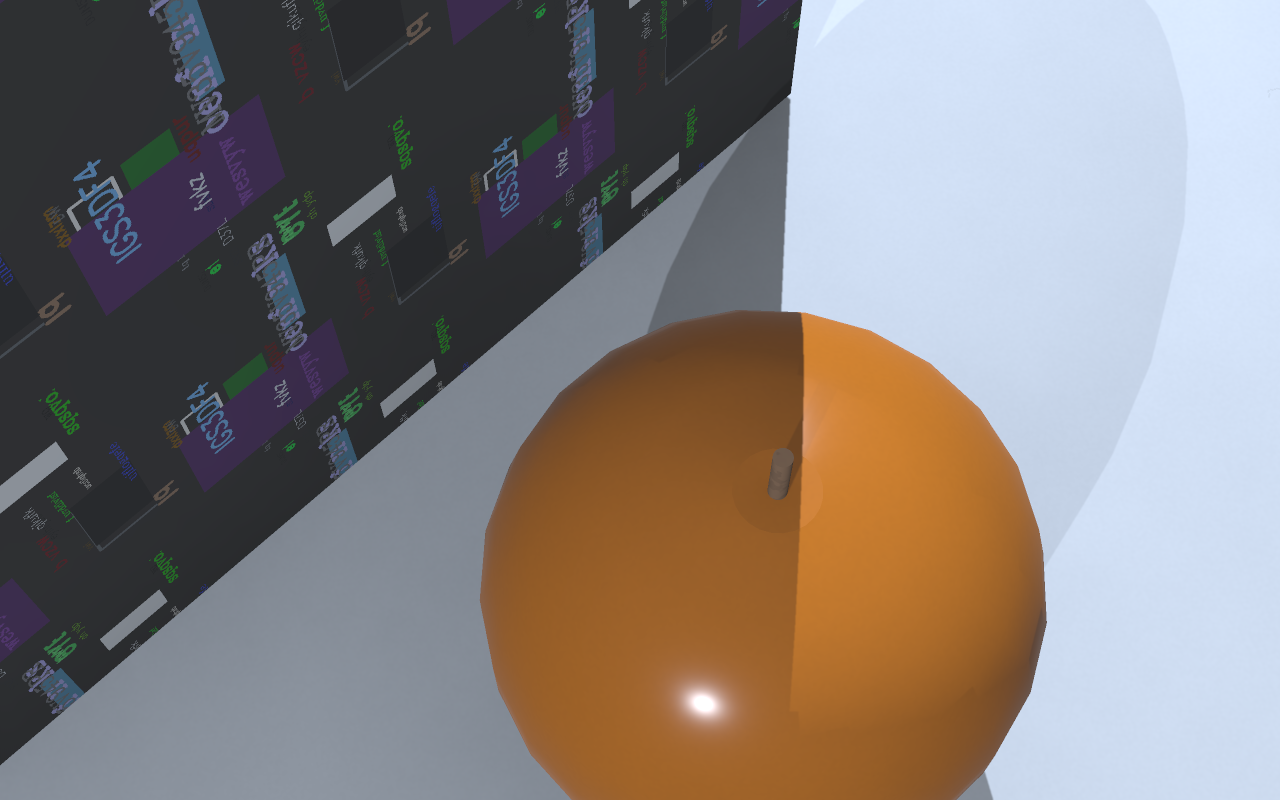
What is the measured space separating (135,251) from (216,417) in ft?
0.15

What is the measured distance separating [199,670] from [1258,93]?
0.691ft

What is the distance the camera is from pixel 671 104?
305 millimetres

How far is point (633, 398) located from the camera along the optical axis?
0.24m

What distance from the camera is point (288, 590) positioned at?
30.2 centimetres

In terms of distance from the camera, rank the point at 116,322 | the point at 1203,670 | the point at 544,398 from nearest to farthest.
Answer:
1. the point at 116,322
2. the point at 1203,670
3. the point at 544,398

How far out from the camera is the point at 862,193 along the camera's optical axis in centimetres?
33.3

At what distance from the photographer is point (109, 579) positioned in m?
0.27

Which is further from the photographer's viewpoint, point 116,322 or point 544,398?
point 544,398

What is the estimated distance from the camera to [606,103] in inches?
11.32

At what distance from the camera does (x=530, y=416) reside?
314mm

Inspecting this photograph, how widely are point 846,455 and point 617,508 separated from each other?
0.096ft

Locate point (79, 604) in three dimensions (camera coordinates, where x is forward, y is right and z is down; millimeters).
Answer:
(272, -81, 29)

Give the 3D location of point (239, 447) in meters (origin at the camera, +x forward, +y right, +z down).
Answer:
(0.275, -0.058, 0.007)

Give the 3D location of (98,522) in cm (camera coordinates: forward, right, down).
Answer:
(26.0, -7.4, 1.7)

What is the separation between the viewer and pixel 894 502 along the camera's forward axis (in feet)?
0.76

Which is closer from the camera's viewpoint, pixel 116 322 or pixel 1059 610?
pixel 116 322

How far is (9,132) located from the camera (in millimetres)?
191

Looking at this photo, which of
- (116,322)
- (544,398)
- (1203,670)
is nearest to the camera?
(116,322)

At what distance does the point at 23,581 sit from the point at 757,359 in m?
0.10

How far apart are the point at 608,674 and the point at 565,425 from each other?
35mm

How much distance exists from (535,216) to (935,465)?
88 millimetres

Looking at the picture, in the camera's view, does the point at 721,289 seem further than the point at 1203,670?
Yes
